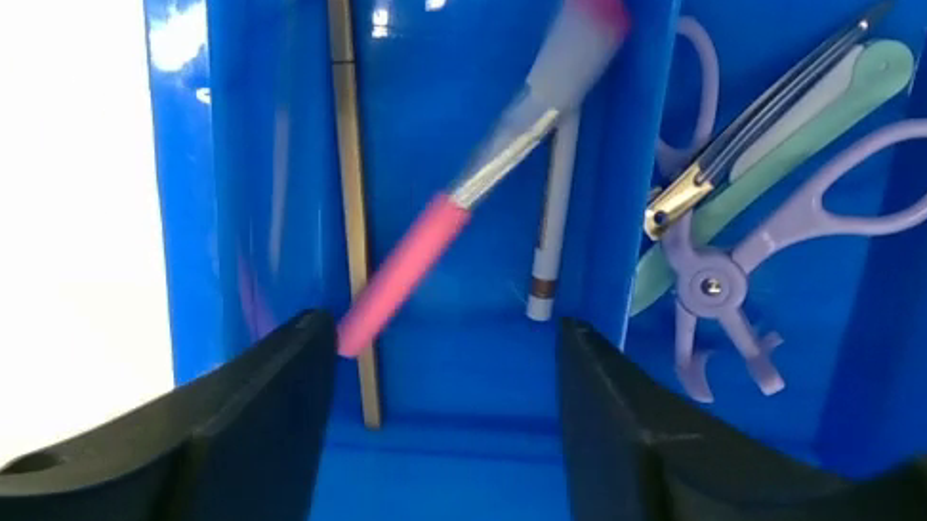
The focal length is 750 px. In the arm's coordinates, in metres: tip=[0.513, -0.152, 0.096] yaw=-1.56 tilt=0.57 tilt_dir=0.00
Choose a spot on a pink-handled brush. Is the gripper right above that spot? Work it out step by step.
Pink-handled brush: pixel (472, 174)
Where the gripper would land: (447, 251)
Error right in the image ≈ 0.006 m
Error up in the image ≈ 0.021 m
Image right, in the arm's axes = (cos(yaw), sin(yaw)) = (cos(-1.56), sin(-1.56)) = (0.011, -1.000)
Image up, in the arm's axes = (-sin(yaw), cos(yaw)) = (1.000, 0.011)
Move = error right × image right + error up × image up = 0.006 × (0.011, -1.000) + 0.021 × (1.000, 0.011) = (0.021, -0.006) m
New position = tip + move = (0.513, -0.152) + (0.021, -0.006) = (0.534, -0.158) m
Length of the move = √(0.021² + (-0.006)²) = 0.022 m
Lined up (within 0.02 m)? 0.022 ≥ 0.02, so no
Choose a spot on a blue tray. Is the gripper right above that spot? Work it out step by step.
Blue tray: pixel (185, 69)
Where the gripper would land: (447, 251)
Error right in the image ≈ -0.042 m
Error up in the image ≈ 0.051 m
Image right, in the arm's axes = (cos(yaw), sin(yaw)) = (cos(-1.56), sin(-1.56)) = (0.011, -1.000)
Image up, in the arm's axes = (-sin(yaw), cos(yaw)) = (1.000, 0.011)
Move = error right × image right + error up × image up = -0.042 × (0.011, -1.000) + 0.051 × (1.000, 0.011) = (0.051, 0.043) m
New position = tip + move = (0.513, -0.152) + (0.051, 0.043) = (0.564, -0.109) m
Length of the move = √(0.051² + 0.043²) = 0.067 m
Lined up (within 0.02 m)? 0.067 ≥ 0.02, so no
